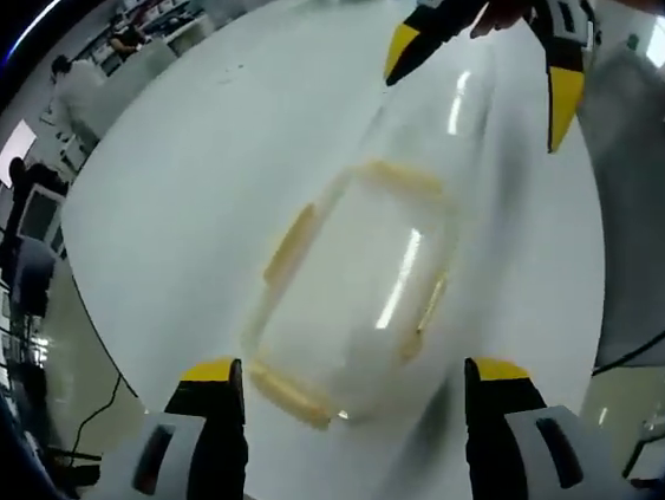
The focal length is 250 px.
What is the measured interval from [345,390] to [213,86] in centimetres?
50.9

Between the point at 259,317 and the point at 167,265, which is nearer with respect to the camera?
the point at 259,317

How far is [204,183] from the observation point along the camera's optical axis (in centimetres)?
24.8

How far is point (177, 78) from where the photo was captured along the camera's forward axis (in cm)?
47.5

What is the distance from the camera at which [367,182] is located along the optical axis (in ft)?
0.665

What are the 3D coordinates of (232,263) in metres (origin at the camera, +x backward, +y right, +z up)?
(-0.201, -0.086, -0.011)

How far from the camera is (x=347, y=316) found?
0.166m

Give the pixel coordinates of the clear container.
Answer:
(353, 297)

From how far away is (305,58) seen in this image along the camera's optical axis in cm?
32.6

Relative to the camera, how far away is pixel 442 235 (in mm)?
173

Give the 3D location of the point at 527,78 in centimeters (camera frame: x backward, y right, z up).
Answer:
(-23.0, 29.8, 27.0)

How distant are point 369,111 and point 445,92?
103 millimetres

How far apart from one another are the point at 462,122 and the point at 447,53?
0.192m

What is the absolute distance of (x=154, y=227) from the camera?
24.5 cm

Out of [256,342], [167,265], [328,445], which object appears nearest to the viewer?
[328,445]

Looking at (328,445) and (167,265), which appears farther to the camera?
(167,265)

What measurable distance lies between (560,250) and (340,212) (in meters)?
0.193

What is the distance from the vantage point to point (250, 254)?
0.657 feet
